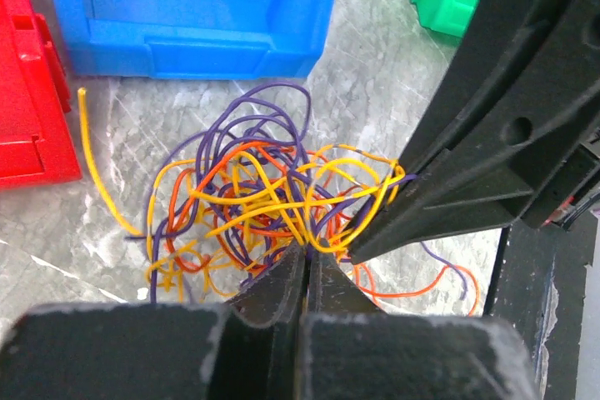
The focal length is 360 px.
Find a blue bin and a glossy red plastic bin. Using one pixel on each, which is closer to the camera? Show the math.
Blue bin: pixel (187, 39), depth ≈ 21.3 cm
Glossy red plastic bin: pixel (26, 156), depth ≈ 17.8 cm
Depths: 17.8 < 21.3
Closer: glossy red plastic bin
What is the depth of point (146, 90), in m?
0.250
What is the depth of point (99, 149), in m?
0.228
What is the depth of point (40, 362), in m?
0.031
